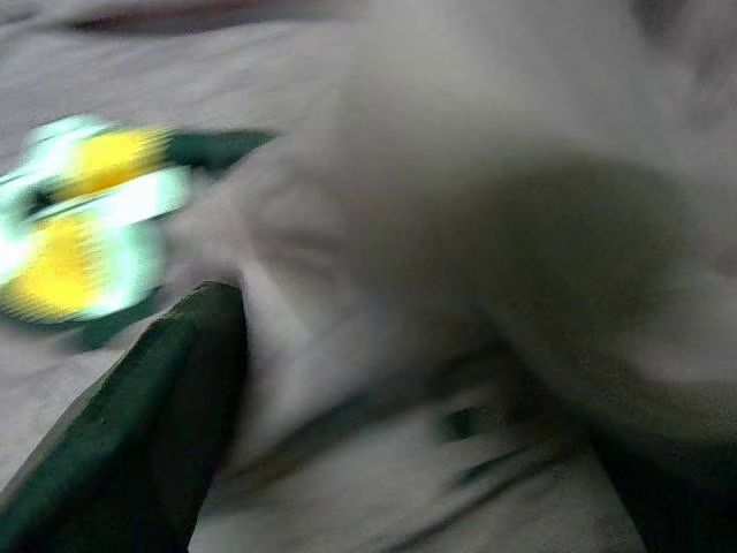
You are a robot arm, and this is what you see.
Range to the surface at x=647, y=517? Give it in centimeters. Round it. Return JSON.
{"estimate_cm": 7}

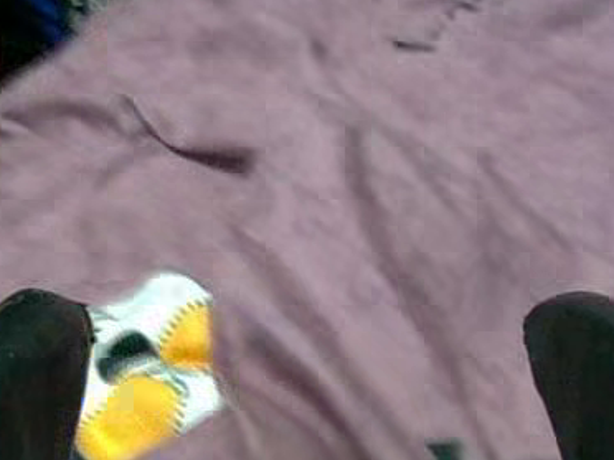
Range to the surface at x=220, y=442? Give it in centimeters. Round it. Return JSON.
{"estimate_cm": 19}

